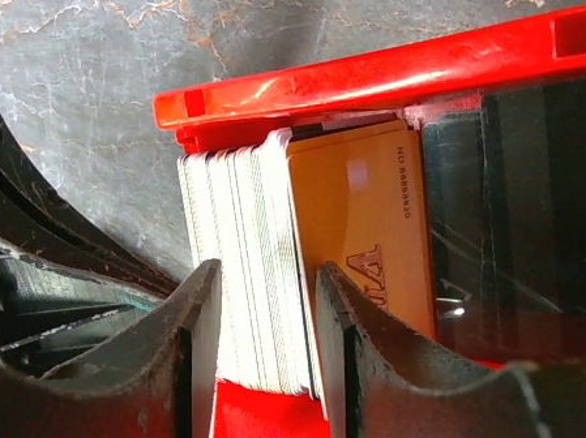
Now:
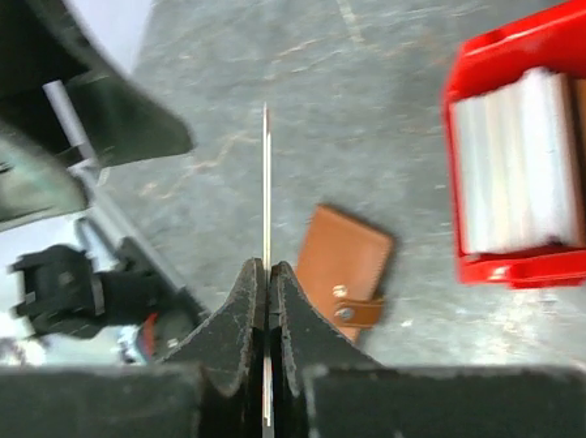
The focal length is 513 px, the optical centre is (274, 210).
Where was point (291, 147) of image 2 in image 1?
[46, 148]
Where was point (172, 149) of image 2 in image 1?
moved
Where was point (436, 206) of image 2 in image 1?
hidden
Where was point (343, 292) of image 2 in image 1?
hidden
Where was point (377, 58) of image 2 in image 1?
[122, 23]
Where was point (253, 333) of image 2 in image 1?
on the gripper
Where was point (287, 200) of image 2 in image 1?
hidden
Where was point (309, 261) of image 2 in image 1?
hidden
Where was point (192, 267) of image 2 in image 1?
out of view
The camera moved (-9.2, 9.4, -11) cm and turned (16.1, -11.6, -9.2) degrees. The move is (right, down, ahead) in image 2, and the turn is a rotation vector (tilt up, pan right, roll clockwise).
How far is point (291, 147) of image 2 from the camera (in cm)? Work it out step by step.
Match in image 1: (46, 148)
Lens distortion: small
Corrected for the turn = (46, 148) rotated by (-16.1, 11.6, 9.2) degrees = (163, 267)
Parallax in x = 163 − 291 = -128 px
Pixels from centre = 163 − 274 = -111 px
Depth = (focal length × move right − pixels from centre × move ahead) / parallax = (513 × (-9.2) − (-111) × (-11)) / (-128) = (-4719.6 − 1221) / (-128) = -5940.6 / (-128) = 46.4 cm
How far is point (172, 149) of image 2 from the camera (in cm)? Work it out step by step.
Match in image 1: it moved, so can't triangulate
Estimated depth ≈ 24.0 cm
